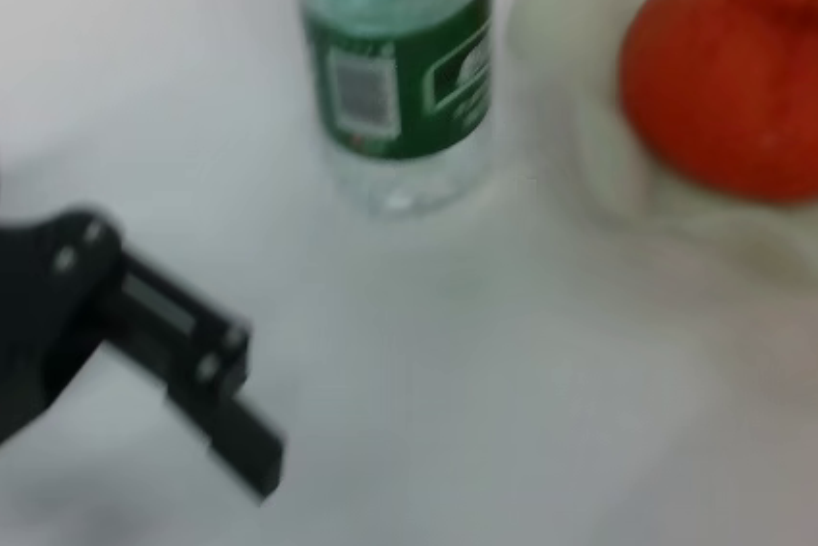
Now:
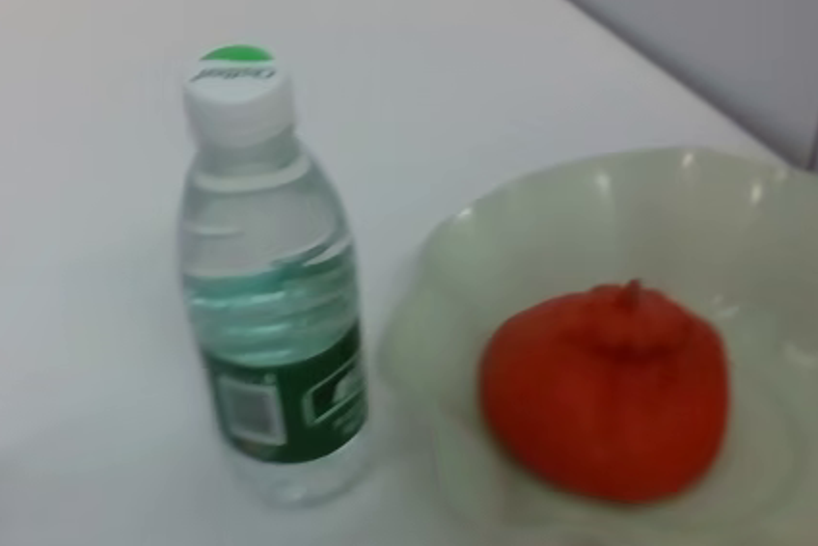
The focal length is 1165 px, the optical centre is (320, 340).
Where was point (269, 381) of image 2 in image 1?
[387, 53]
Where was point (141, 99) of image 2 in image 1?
out of view
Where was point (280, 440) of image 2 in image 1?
[394, 131]
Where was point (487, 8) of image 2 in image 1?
out of view
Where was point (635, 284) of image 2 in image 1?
out of view
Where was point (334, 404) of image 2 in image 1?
[458, 86]
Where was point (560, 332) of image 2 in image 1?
out of view
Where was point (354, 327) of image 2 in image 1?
out of view
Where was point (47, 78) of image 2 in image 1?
out of view
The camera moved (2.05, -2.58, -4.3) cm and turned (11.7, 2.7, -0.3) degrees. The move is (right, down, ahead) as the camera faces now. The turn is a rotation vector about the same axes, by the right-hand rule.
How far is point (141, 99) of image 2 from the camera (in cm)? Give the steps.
Same point in image 1: out of view, so can't triangulate
Depth ~ 64.7 cm
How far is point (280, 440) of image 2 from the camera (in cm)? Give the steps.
Same point in image 1: (394, 131)
Lens distortion: small
Without the rotation = (394, 131) rotated by (-11.7, -2.7, 0.3) degrees = (339, 372)
Disparity in y = 372 - 440 = -68 px
Pixels from centre = 372 - 340 = 32 px
Depth = (focal length * move down - pixels from centre * move ahead) / disparity = (1165 * (-2.58) - 32 * (-4.3)) / (-68) = (-3005.7 - (-137.6)) / (-68) = -2868.1 / (-68) = 42.2 cm
